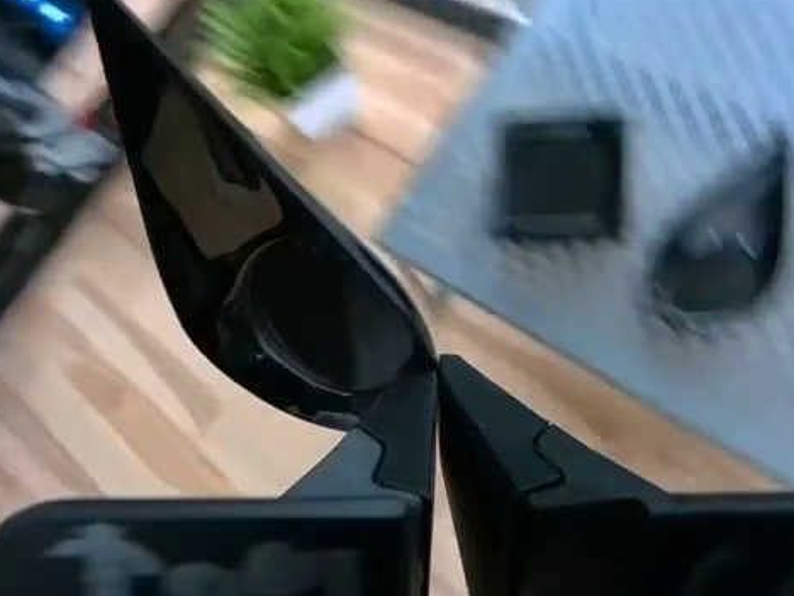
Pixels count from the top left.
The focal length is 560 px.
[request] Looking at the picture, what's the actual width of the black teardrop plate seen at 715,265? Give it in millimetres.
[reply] about 49 mm
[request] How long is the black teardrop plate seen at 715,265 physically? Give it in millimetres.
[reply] about 83 mm
